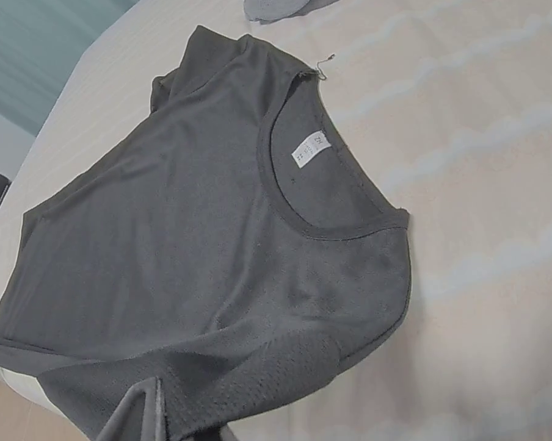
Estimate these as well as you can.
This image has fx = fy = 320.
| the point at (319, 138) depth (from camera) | 26 cm |
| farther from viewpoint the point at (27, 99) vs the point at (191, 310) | The point at (27, 99) |
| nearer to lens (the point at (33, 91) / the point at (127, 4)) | The point at (127, 4) |
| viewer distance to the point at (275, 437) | 17 cm |
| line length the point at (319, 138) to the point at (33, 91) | 239 cm |
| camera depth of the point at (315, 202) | 24 cm |
